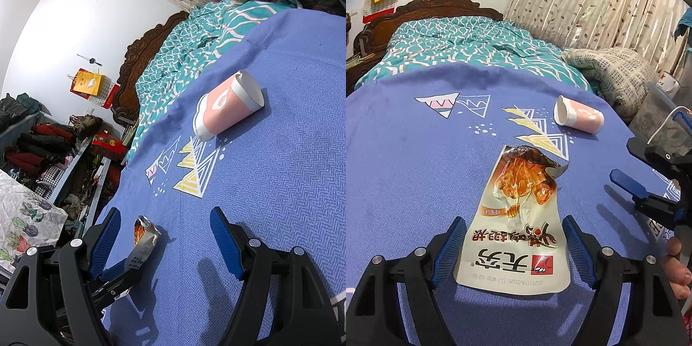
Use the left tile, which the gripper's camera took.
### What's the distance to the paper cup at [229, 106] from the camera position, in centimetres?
Approximately 15.3 centimetres.

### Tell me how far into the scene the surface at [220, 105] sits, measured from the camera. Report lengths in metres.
Approximately 0.162 metres.

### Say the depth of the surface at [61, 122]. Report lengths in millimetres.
Approximately 1961 millimetres.

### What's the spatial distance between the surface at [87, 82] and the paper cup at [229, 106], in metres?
Approximately 2.264 metres.

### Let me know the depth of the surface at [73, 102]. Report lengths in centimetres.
Approximately 185.0 centimetres.

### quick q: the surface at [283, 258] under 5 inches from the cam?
Yes.

